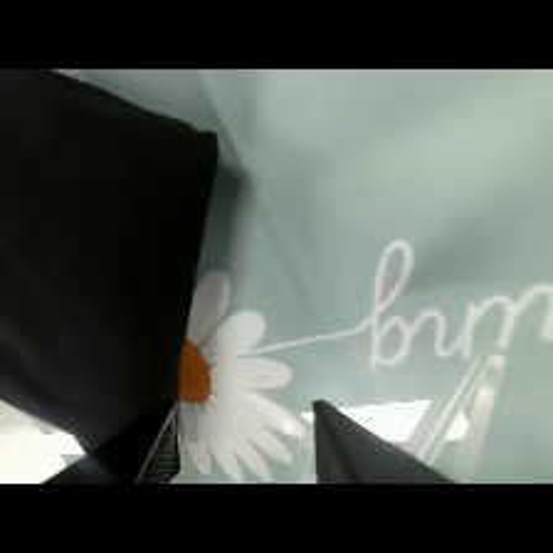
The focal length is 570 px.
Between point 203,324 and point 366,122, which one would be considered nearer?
point 366,122

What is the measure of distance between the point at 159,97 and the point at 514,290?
0.125 m

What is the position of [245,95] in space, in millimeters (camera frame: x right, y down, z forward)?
(2, -63, 168)

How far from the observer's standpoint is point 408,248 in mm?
158

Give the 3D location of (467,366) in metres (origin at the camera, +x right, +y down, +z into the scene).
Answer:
(0.066, 0.017, 0.163)

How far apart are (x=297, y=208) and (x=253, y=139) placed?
0.025 meters

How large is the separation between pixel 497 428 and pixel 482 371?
0.019 metres

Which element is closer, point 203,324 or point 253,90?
point 253,90

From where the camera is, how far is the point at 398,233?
158mm

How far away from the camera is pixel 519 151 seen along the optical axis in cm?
13.0

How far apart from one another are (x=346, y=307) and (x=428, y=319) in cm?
2.6

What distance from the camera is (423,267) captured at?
0.518ft

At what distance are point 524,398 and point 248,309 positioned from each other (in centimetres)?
9.4

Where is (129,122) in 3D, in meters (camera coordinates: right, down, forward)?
(-0.036, -0.061, 0.186)

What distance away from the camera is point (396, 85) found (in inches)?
5.51

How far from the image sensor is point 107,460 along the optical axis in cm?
14.1

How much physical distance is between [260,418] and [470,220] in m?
0.121

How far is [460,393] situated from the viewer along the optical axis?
169mm

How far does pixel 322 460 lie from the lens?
0.601 feet

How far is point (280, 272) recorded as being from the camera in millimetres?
190
